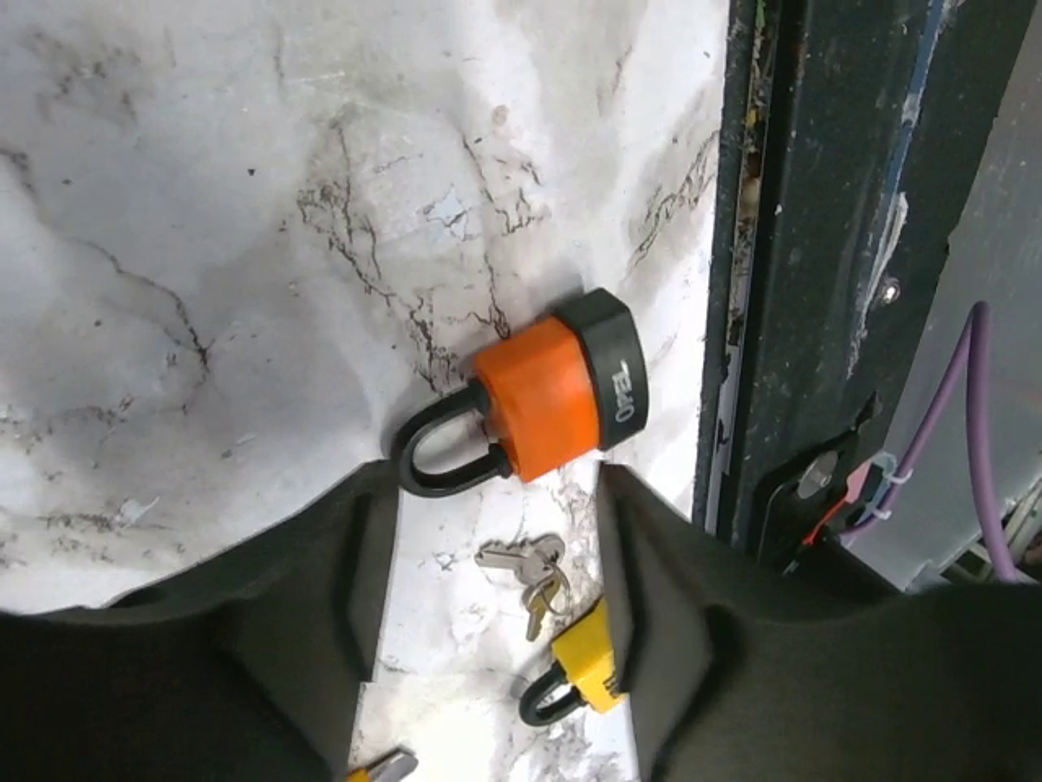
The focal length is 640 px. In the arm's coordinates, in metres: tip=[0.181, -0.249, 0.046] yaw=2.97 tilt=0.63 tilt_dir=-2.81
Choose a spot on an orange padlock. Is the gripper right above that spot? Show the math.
Orange padlock: at (559, 390)
Going straight down, the gripper lands at: (434, 411)
Offset right in the picture ≈ 0.026 m
Offset up in the picture ≈ 0.010 m
Picture right, in the arm's axes = (cos(yaw), sin(yaw)) = (cos(2.97), sin(2.97)) = (-0.985, 0.171)
Picture up, in the arm's axes = (-sin(yaw), cos(yaw)) = (-0.171, -0.985)
Move = offset right * picture right + offset up * picture up = 0.026 * (-0.985, 0.171) + 0.010 * (-0.171, -0.985) = (-0.027, -0.005) m
Target = tip + move = (0.181, -0.249) + (-0.027, -0.005) = (0.154, -0.254) m
Length of the move = sqrt((-0.027)^2 + (-0.005)^2) = 0.027 m
Lined up (within 0.02 m)? 0.027 >= 0.02, so no
